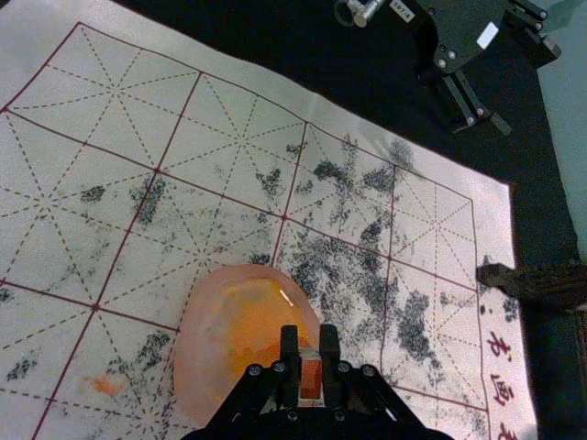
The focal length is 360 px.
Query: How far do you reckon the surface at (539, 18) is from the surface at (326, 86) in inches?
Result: about 7 in
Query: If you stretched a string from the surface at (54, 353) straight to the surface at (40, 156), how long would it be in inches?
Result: about 5 in
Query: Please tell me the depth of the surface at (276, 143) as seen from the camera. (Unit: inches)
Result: about 12 in
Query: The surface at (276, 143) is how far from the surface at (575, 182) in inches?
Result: about 15 in
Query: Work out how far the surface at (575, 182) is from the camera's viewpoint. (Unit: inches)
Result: about 17 in
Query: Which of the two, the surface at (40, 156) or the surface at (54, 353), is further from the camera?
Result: the surface at (40, 156)
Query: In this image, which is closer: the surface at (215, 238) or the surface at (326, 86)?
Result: the surface at (215, 238)
